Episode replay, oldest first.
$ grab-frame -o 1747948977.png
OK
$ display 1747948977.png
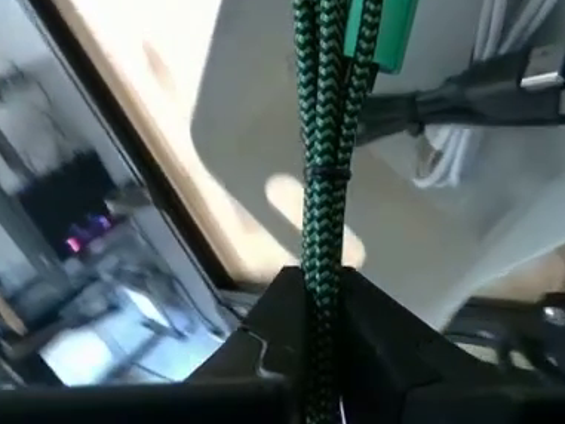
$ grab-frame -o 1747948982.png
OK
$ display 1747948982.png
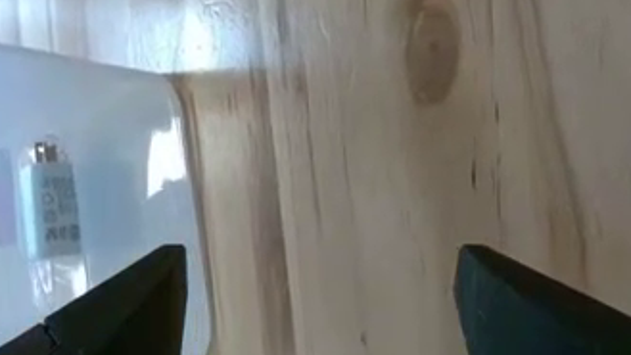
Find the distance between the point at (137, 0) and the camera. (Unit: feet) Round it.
1 ft
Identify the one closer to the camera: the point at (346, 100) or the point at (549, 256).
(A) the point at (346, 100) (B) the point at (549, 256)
(B) the point at (549, 256)
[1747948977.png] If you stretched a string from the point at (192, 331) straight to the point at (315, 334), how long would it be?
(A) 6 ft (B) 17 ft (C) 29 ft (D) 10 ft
(D) 10 ft
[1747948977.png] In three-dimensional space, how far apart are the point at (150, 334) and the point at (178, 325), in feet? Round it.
1 ft
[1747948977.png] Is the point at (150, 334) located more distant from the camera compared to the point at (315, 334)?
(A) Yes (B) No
(A) Yes
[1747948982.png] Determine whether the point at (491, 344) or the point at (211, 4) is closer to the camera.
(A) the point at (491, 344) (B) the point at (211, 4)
(A) the point at (491, 344)
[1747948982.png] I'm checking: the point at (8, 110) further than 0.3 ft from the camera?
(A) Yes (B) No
(A) Yes
